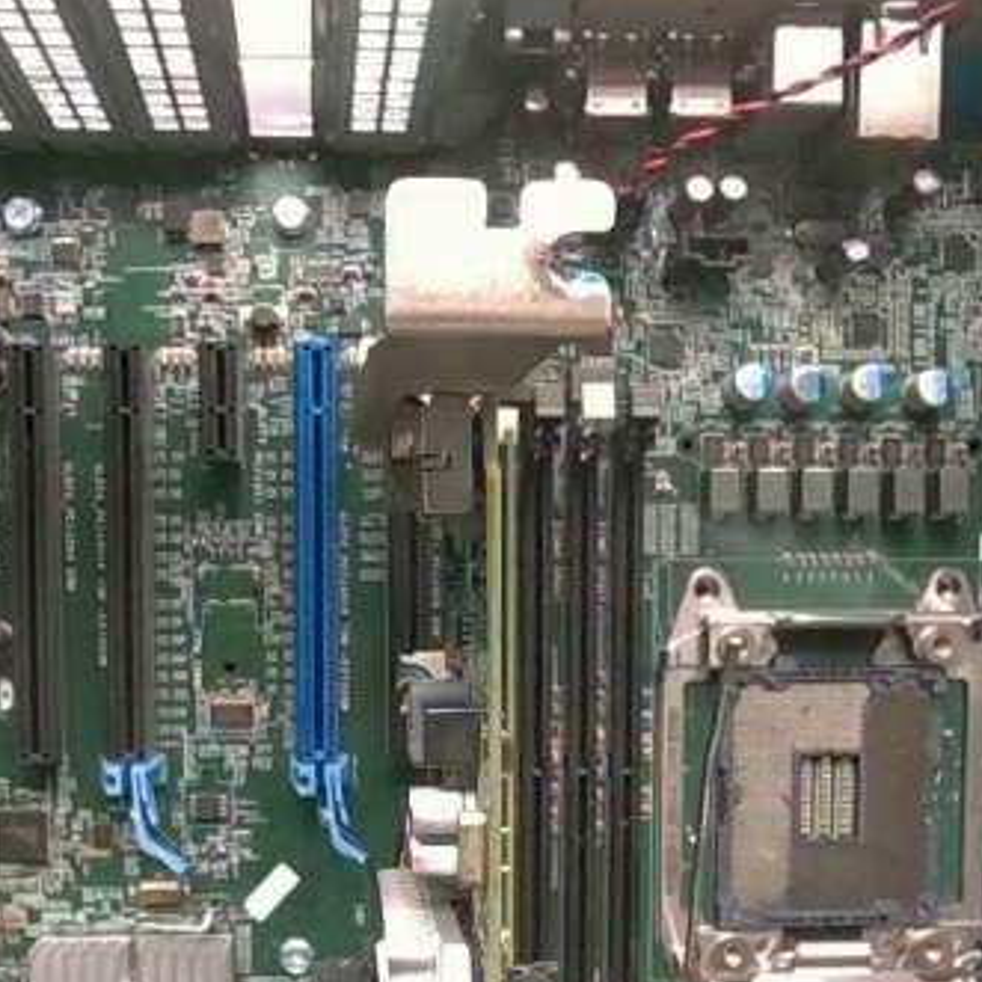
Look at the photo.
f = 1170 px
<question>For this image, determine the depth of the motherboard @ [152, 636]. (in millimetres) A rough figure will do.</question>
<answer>257 mm</answer>
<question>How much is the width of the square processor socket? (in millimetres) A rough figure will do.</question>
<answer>49 mm</answer>
